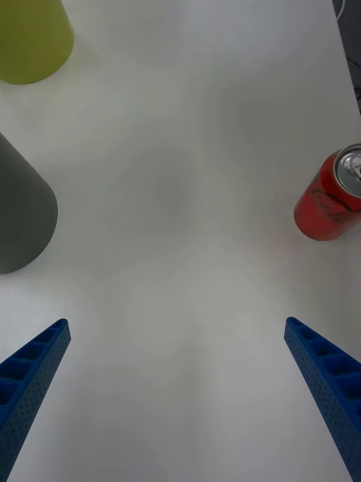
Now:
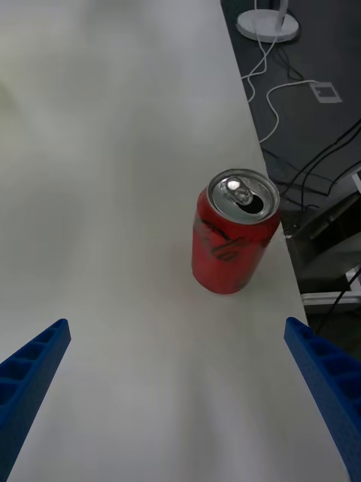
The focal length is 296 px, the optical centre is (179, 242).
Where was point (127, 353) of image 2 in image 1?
[247, 290]
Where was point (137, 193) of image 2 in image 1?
[233, 148]
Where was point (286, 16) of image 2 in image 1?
out of view
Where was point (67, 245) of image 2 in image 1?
[181, 203]
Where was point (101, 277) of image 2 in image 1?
[216, 230]
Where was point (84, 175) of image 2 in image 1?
[181, 132]
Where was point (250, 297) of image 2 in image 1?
[345, 242]
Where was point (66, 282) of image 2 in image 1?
[188, 235]
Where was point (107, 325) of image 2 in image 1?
[227, 269]
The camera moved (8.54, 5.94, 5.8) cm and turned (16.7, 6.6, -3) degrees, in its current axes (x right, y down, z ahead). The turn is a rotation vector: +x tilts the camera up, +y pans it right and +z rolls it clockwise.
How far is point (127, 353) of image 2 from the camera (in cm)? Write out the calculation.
In image 1: (247, 290)
Lens distortion: small
With the camera's turn undone = (247, 290) rotated by (-16.7, -6.6, 3) degrees = (211, 387)
Disparity in x = 211 - 127 = 84 px
Pixels from centre = 211 - 179 = 32 px
Depth = (focal length * move right - pixels from centre * move ahead) / disparity = (296 * 8.54 - 32 * 5.8) / 84 = (2527.84 - 185.6) / 84 = 2342.24 / 84 = 27.9 cm
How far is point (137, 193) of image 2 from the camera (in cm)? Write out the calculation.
In image 1: (233, 148)
Lens distortion: small
With the camera's turn undone = (233, 148) rotated by (-16.7, -6.6, 3) degrees = (199, 240)
Disparity in x = 199 - 137 = 62 px
Pixels from centre = 199 - 179 = 20 px
Depth = (focal length * move right - pixels from centre * move ahead) / disparity = (296 * 8.54 - 20 * 5.8) / 62 = (2527.84 - 116) / 62 = 2411.84 / 62 = 38.9 cm
